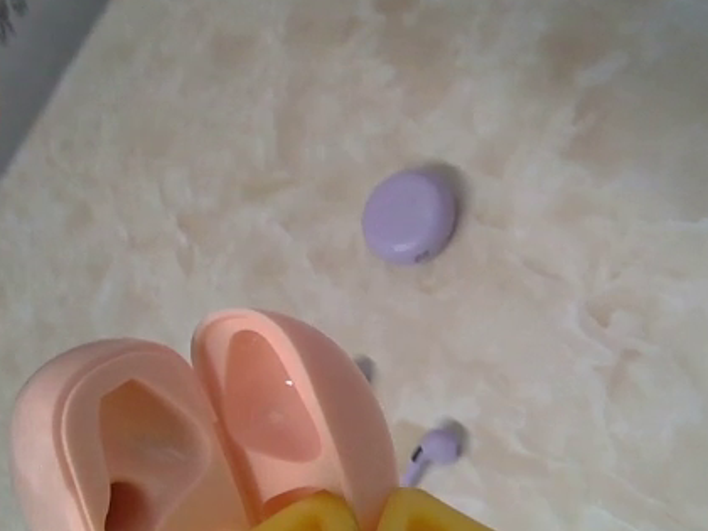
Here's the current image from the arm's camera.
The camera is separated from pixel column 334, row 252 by 372 mm.
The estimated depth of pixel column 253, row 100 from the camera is 462 mm.
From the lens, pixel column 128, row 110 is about 552 mm away.
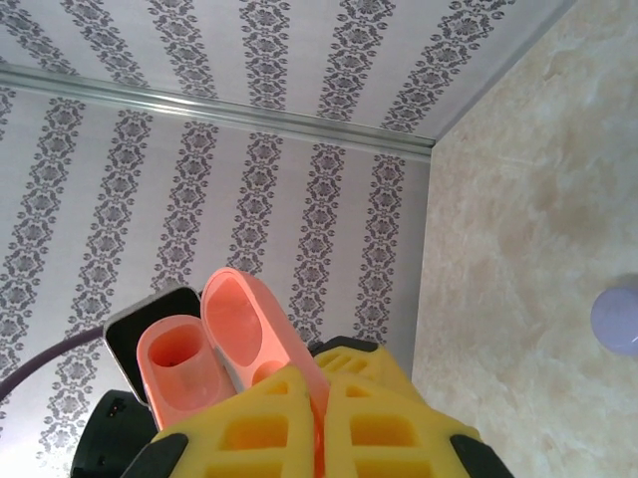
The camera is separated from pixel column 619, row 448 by 282 mm.
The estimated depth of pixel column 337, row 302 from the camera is 792 mm.
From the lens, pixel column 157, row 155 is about 797 mm away.
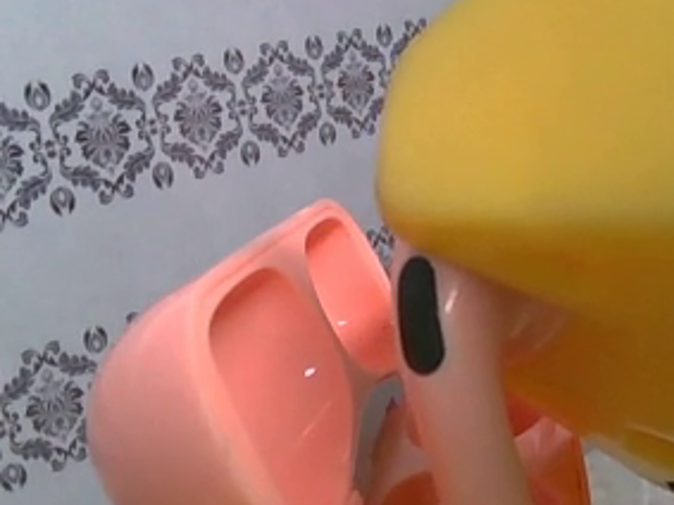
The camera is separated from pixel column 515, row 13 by 56 mm.
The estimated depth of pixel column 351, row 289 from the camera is 101 mm.
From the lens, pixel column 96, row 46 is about 515 mm away.
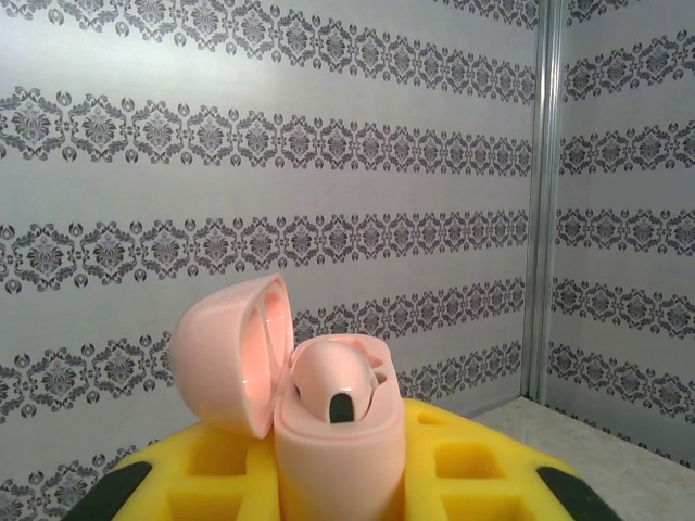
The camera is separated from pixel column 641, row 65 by 684 mm.
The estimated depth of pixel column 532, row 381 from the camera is 885 mm.
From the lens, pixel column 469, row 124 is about 740 mm away.
